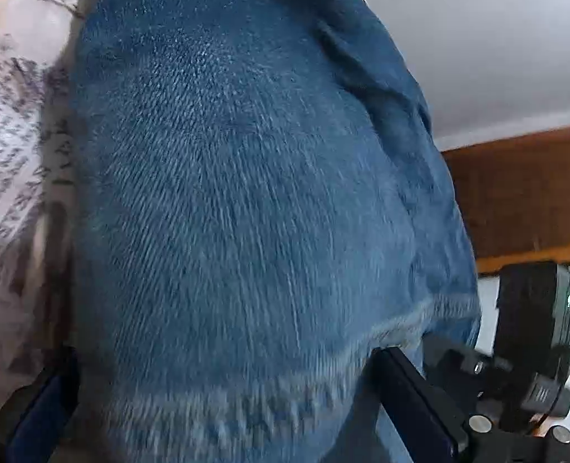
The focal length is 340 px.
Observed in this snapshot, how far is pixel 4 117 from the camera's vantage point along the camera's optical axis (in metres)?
0.08

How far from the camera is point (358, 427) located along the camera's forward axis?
9.2 cm

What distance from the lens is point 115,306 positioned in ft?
0.24

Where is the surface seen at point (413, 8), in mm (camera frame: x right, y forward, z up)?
(596, 1182, 964)

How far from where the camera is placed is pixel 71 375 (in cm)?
7.8

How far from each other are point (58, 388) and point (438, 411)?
0.335ft

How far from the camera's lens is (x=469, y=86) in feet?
5.22

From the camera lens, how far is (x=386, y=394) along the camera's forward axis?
0.10 m

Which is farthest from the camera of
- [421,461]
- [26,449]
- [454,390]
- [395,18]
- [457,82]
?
[457,82]

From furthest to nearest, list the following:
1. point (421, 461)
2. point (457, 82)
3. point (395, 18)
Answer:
point (457, 82), point (395, 18), point (421, 461)

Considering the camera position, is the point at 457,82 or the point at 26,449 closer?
the point at 26,449

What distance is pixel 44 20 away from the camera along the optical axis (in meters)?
0.08

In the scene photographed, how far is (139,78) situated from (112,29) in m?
0.02

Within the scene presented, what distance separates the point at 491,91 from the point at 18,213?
2.14 metres

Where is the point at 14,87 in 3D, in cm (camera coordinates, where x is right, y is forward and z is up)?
(-8.6, 7.9, 5.0)

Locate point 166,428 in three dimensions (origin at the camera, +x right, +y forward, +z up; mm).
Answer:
(-27, 68, -47)

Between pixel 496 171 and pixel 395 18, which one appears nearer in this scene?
pixel 395 18

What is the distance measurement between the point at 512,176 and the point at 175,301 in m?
2.19

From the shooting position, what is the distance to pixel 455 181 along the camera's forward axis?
1.95m

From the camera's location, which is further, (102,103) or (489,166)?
(489,166)

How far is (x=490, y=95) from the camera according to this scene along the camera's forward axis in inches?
63.81
